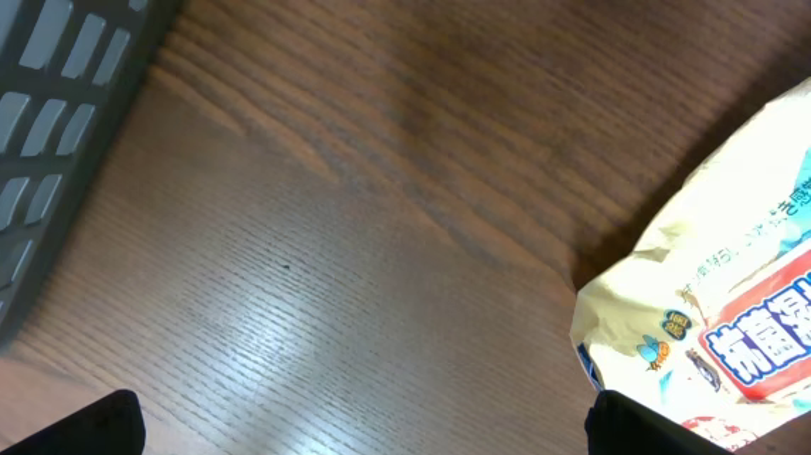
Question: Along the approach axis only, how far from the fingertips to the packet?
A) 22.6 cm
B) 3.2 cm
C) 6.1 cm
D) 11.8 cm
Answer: D) 11.8 cm

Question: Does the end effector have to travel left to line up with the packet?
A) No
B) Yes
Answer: A) No

